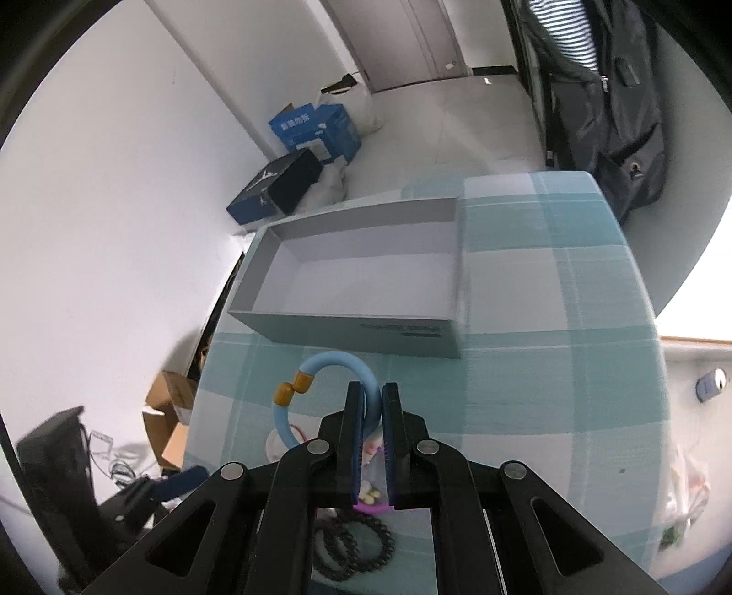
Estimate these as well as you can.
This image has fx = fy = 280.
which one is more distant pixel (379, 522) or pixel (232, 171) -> Pixel (232, 171).
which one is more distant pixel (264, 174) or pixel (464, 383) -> Pixel (264, 174).
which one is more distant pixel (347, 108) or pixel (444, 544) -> Pixel (347, 108).
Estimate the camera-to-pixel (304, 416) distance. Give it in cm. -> 21.5 cm.
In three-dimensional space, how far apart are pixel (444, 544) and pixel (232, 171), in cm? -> 127.3 cm.
